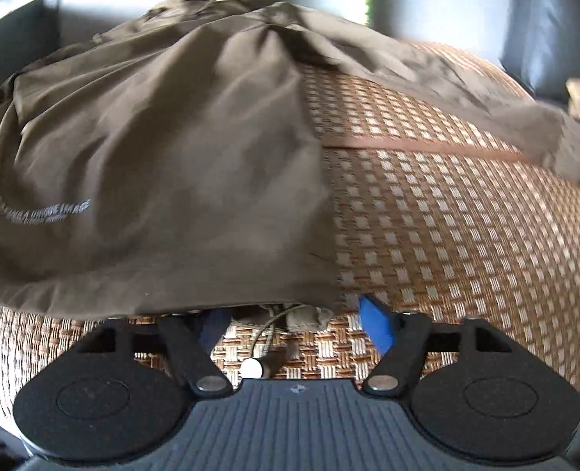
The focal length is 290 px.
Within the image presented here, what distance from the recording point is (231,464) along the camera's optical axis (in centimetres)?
3.7

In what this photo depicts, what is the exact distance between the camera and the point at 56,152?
0.194m

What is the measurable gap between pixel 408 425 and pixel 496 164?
296 mm

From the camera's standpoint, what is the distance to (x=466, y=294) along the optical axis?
0.167 m

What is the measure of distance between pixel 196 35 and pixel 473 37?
1.983 feet

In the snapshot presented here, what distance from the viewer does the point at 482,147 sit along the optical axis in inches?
9.79

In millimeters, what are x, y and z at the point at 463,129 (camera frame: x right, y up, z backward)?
(190, 119, -265)

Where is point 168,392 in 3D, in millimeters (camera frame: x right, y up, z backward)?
(-27, -33, -53)

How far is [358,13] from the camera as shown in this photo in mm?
466

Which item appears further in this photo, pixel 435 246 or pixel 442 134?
pixel 442 134

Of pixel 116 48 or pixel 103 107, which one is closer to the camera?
pixel 103 107

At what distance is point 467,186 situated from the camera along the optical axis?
0.220 meters

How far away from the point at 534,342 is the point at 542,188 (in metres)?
0.185

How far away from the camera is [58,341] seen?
14.5cm

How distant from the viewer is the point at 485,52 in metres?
0.473

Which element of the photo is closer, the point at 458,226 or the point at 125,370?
the point at 125,370

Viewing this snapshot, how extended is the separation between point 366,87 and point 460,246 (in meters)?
0.218

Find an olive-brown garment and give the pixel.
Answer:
(166,163)

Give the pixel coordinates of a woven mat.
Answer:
[447, 229]
